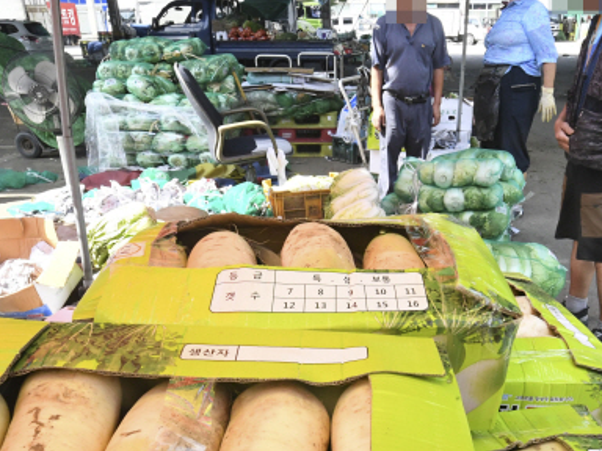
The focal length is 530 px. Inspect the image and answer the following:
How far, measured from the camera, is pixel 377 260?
5.17 feet

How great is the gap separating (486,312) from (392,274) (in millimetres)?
252

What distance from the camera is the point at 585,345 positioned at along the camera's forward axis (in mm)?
1761

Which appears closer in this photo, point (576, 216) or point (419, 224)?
point (419, 224)

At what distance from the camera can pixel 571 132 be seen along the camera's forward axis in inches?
115

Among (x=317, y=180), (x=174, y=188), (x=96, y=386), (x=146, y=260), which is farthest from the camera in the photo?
(x=174, y=188)

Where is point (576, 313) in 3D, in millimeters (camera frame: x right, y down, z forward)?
(1723, 558, 3243)

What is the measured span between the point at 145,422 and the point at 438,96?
437 cm

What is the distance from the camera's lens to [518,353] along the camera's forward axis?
65.7 inches

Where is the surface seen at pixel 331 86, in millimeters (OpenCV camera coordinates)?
(423, -1878, 7385)

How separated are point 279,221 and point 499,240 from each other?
7.90 ft

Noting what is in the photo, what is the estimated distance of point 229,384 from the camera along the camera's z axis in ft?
3.89

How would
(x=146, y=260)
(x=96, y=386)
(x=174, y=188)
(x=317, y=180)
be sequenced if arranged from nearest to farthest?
(x=96, y=386)
(x=146, y=260)
(x=317, y=180)
(x=174, y=188)

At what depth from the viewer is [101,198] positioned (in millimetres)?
4539

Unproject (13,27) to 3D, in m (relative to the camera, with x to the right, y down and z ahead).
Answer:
(-8.23, -5.63, 15.73)

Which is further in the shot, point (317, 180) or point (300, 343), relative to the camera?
point (317, 180)

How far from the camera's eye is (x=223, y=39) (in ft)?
32.8

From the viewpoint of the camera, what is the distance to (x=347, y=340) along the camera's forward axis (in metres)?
1.14

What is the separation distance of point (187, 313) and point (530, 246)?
270cm

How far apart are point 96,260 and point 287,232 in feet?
7.15

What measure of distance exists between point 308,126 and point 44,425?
6780 millimetres

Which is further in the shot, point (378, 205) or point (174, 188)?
point (174, 188)

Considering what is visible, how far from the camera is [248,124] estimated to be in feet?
17.2
